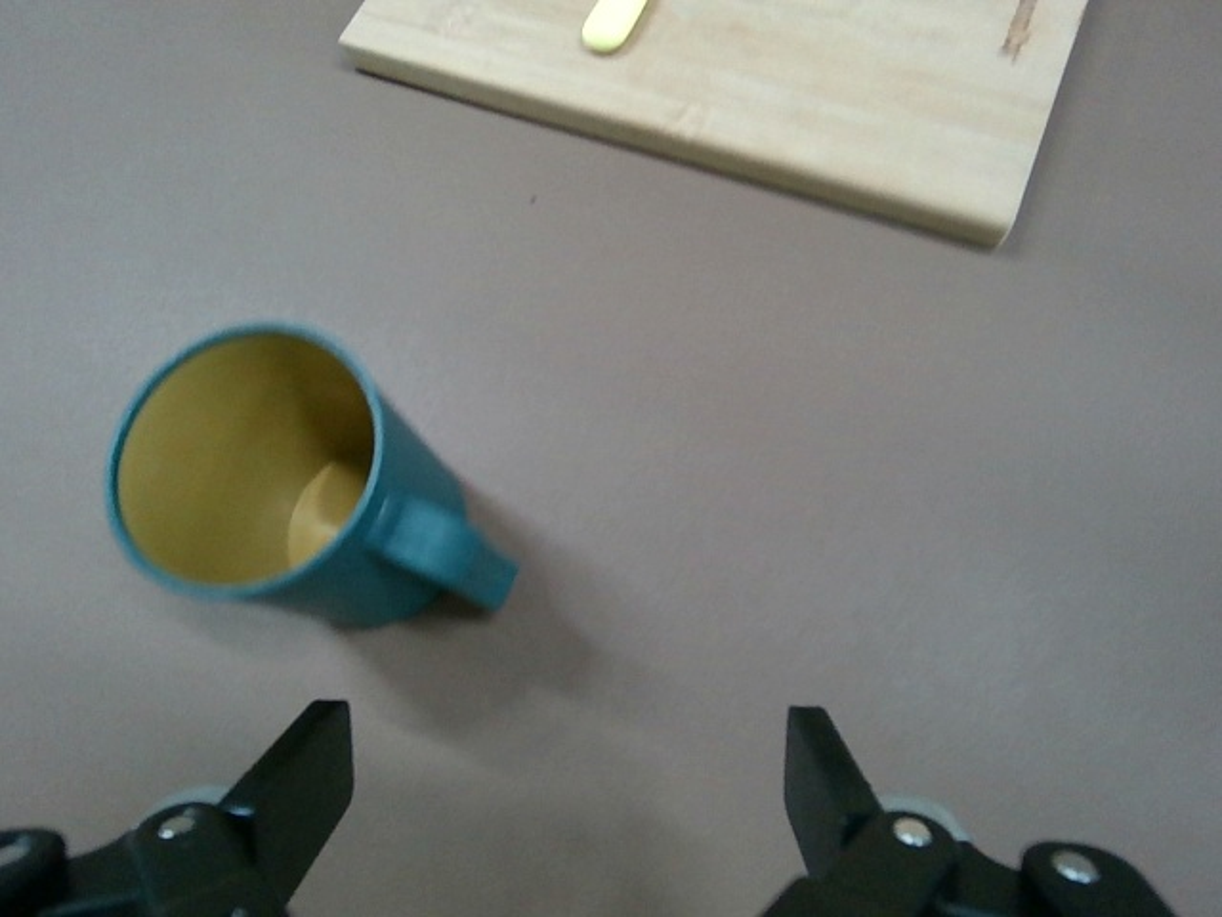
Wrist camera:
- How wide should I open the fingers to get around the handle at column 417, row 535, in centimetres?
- A gripper closing on the handle at column 417, row 535 needs an opening of about 2.0 cm.
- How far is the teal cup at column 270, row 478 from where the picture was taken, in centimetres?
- The teal cup at column 270, row 478 appears at a camera distance of 27.3 cm.
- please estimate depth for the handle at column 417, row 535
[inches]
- From the viewpoint of this photo, the handle at column 417, row 535 is 8.2 in away.
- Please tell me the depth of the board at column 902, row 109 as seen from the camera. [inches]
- The camera is separated from the board at column 902, row 109 by 12.7 in.
